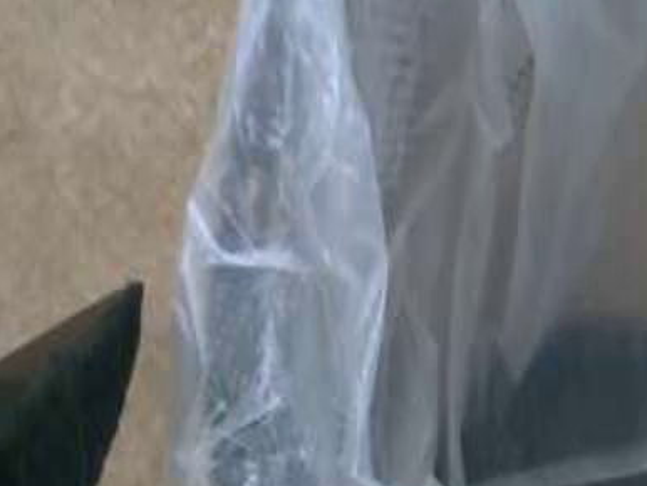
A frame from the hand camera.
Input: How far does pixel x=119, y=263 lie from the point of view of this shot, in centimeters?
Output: 41.0
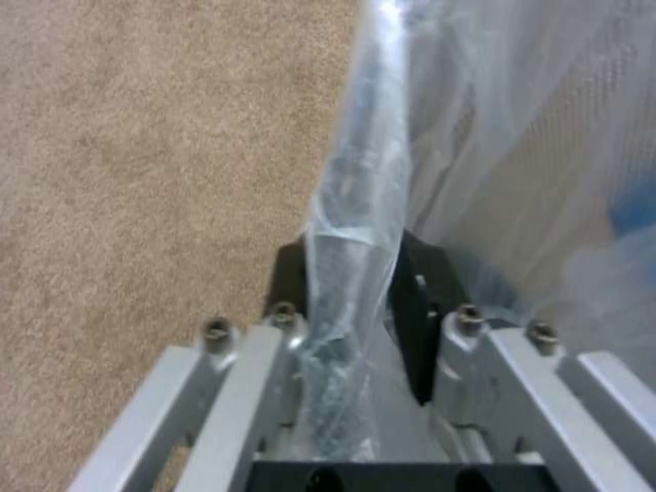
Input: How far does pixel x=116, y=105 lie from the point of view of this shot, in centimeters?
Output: 39.0
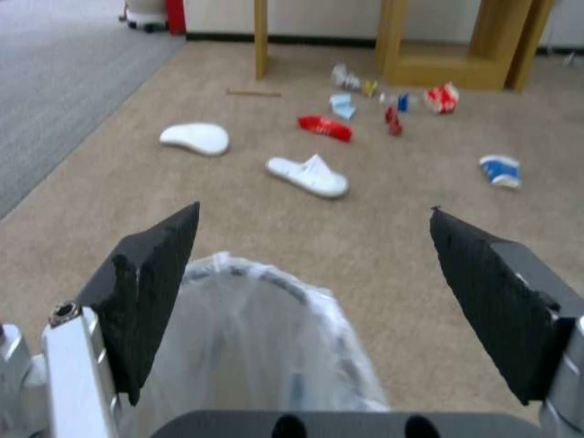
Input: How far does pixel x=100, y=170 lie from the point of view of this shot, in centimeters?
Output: 91.6
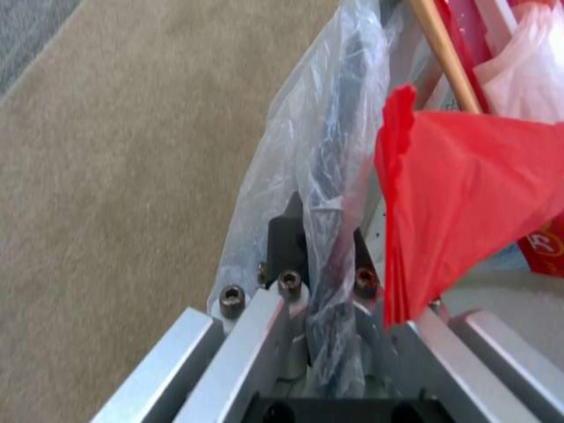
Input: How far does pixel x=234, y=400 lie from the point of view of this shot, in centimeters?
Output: 6.1
